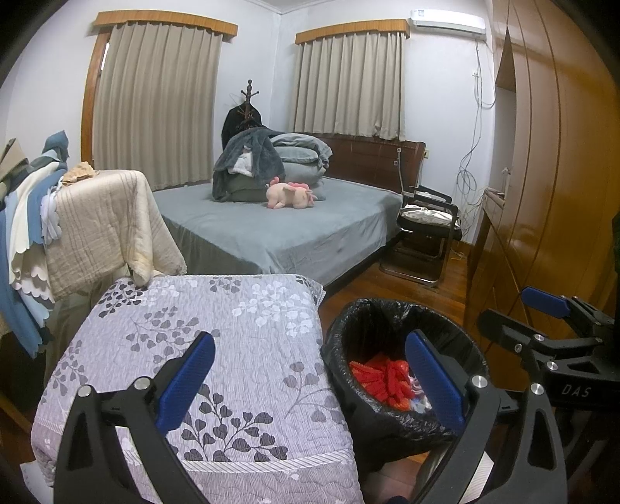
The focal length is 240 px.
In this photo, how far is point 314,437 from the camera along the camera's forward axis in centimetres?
26.4

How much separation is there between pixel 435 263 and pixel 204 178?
2.691 metres

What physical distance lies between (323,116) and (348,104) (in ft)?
1.225

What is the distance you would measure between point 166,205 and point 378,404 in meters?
1.707

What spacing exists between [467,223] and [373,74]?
1.918 meters

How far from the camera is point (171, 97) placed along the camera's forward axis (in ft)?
5.766

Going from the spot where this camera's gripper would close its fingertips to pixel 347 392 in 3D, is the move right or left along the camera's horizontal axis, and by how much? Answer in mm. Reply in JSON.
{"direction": "right", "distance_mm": 55}

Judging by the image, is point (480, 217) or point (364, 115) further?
point (364, 115)

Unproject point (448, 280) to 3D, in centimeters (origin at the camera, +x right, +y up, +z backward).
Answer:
(112.5, -13.1, -169.3)

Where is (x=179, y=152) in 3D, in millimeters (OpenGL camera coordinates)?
(-1467, 1257, -2167)

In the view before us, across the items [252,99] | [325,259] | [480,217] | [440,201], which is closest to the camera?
[325,259]

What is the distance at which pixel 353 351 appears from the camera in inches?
19.84

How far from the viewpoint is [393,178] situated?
2.310 m

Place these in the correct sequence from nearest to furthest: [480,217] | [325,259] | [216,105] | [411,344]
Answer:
1. [411,344]
2. [325,259]
3. [480,217]
4. [216,105]

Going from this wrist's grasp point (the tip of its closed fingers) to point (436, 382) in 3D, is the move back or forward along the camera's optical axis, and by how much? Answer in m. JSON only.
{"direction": "back", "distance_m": 0.049}

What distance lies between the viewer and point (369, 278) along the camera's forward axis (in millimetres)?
1649

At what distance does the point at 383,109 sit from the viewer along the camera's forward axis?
206.6 centimetres

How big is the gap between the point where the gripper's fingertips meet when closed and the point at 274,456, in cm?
24.5

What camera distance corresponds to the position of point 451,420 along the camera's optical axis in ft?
0.210

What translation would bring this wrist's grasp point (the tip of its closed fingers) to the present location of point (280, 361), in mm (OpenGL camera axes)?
(-51, -135, -260)

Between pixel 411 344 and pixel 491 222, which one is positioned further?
pixel 491 222

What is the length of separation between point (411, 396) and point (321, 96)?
3.070 meters

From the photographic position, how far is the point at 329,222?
1.230 m

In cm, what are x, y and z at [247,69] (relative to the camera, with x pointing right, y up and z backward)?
(-84.7, 261.4, -231.5)

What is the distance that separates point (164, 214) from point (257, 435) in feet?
4.800

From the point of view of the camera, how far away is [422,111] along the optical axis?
1.902 m

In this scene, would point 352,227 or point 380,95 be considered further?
point 380,95
